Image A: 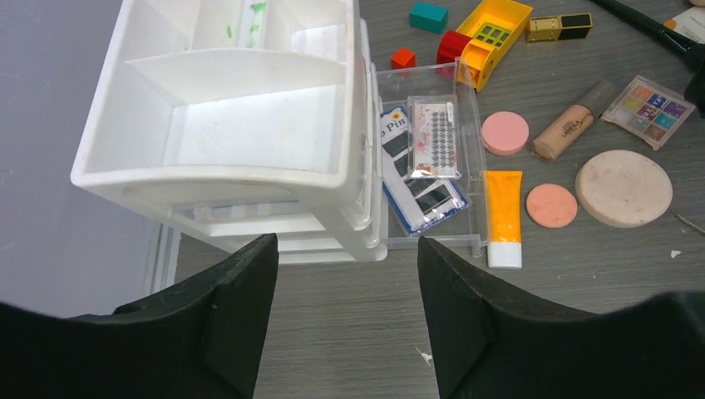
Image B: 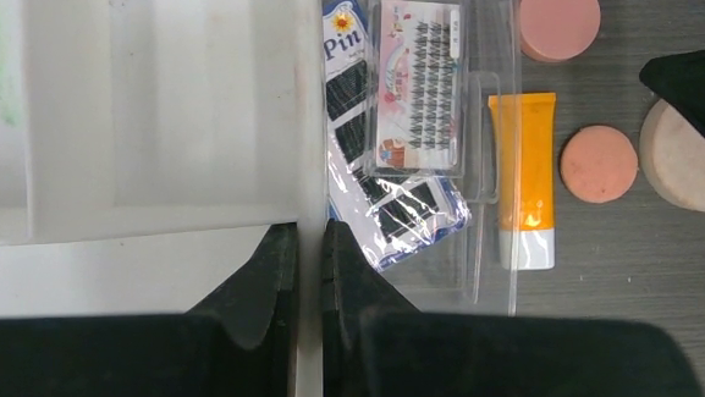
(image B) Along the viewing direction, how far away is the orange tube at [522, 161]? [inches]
13.7

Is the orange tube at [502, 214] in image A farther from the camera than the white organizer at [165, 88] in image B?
Yes

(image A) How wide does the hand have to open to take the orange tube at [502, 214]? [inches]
1.4

